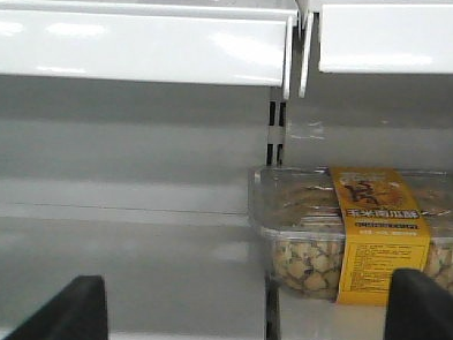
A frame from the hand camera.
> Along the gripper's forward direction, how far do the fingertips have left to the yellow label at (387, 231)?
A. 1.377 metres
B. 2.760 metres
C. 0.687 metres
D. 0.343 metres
D. 0.343 metres
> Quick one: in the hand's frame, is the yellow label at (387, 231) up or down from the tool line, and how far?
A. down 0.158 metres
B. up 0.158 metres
A. down 0.158 metres
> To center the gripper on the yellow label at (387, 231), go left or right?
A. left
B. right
B. right
